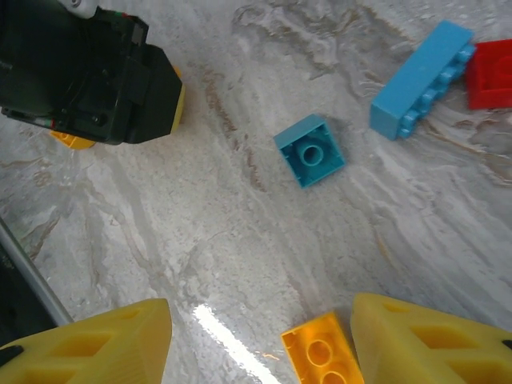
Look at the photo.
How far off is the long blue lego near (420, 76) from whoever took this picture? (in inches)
6.7

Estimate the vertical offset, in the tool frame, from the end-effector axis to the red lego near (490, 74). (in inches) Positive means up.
+2.3

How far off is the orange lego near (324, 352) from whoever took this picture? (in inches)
6.4

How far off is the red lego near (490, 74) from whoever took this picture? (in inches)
6.7

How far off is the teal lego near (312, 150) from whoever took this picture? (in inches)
7.7

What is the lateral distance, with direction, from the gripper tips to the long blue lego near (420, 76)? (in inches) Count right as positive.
+3.5

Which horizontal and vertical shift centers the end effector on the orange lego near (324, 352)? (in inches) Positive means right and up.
(+1.4, -2.9)

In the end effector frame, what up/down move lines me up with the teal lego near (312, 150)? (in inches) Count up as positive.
+0.5

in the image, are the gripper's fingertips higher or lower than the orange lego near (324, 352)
higher

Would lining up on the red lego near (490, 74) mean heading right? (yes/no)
yes

